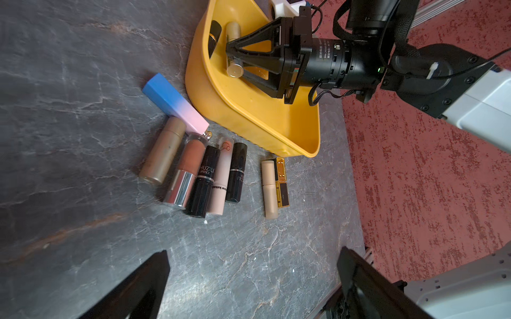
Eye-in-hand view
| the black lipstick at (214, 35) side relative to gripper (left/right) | Left. |
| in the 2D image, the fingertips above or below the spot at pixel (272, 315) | Above. |
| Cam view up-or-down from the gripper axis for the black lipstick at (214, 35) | Up. |
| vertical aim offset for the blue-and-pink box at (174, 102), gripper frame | Up: 53 mm. |
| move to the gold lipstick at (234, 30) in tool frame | Left: 27 mm, up: 125 mm, forward: 244 mm. |
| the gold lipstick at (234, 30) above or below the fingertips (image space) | Above. |
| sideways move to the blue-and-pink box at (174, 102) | Left: 82 mm. |
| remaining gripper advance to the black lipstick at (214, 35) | 221 mm. |
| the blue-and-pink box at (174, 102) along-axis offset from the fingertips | 128 mm. |
